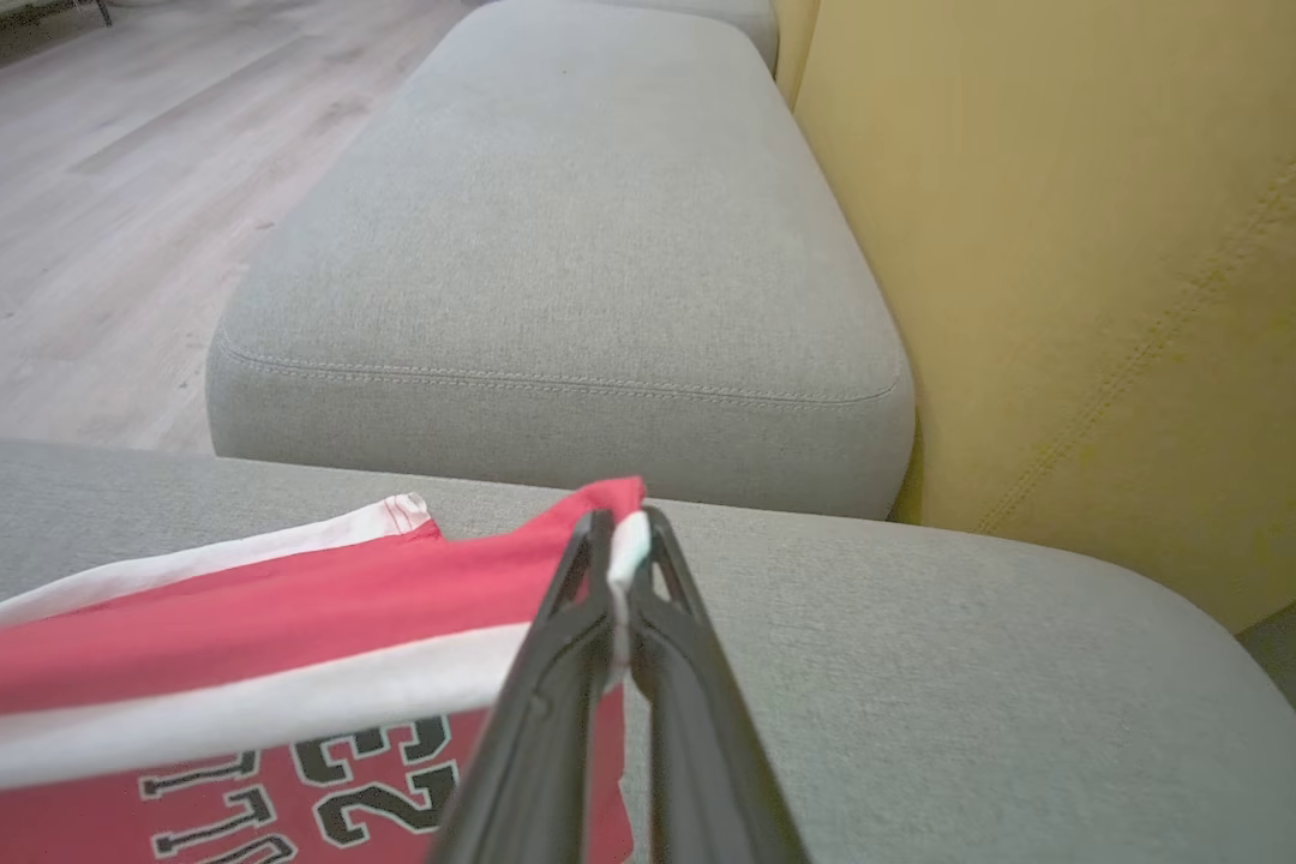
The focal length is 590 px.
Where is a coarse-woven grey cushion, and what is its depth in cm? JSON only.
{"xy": [558, 304], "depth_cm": 43.7}
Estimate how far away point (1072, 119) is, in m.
0.355
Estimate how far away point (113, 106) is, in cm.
152.8
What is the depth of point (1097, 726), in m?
0.240
